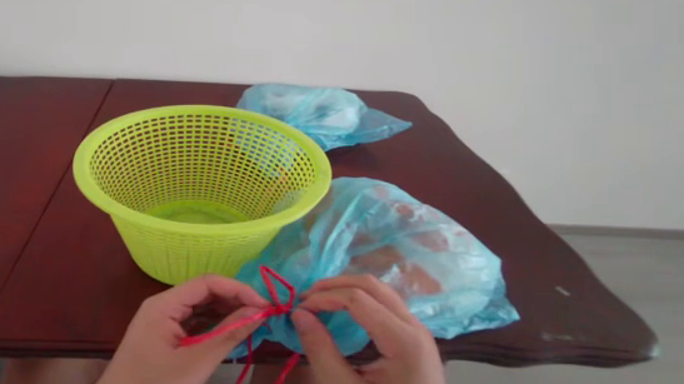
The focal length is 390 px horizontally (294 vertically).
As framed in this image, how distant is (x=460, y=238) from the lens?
0.478m

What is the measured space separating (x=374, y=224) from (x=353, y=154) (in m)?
0.481

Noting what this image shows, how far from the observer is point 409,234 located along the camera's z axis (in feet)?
1.516

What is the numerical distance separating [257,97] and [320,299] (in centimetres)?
51.1

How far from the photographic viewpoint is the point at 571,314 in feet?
2.141

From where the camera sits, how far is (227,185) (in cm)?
37.6

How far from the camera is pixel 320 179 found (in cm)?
39.9

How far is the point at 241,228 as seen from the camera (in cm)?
32.6

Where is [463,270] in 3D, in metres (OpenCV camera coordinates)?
(0.109, 0.100, 0.454)

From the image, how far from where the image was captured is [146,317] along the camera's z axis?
272 mm

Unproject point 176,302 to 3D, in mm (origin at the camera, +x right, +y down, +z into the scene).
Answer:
(-122, 113, 280)

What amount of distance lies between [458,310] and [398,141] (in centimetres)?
57.1

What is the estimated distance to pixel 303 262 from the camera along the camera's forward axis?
372 millimetres

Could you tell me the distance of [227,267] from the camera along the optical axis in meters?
0.401

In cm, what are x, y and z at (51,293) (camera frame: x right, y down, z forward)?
(-34.6, 17.2, 40.6)
